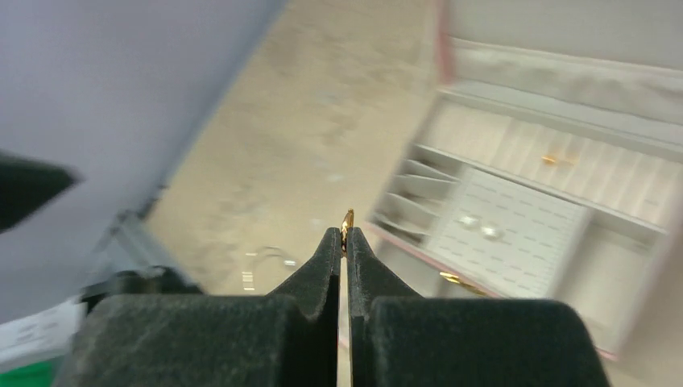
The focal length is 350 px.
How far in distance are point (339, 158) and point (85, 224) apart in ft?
1.640

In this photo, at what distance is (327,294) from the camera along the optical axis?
0.079 m

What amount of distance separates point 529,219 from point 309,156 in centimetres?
32.5

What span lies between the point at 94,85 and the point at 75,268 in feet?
1.134

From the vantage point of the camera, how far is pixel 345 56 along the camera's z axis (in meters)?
0.568

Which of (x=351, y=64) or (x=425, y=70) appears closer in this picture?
(x=425, y=70)

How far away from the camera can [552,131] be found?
12.83 inches

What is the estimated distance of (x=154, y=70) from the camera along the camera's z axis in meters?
0.616

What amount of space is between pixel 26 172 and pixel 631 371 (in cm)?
48.0

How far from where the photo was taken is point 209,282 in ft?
1.760

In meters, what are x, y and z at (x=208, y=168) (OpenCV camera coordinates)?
(-0.250, -0.056, 0.625)

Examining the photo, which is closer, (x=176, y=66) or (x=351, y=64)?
(x=351, y=64)

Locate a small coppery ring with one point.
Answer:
(348, 219)

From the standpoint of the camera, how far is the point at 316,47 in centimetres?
60.5

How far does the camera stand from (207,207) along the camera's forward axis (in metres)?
0.593

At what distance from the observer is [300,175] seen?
52.6cm

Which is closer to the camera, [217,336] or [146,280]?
[217,336]

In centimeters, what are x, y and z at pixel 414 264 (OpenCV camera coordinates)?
(7.6, 7.4, 40.0)
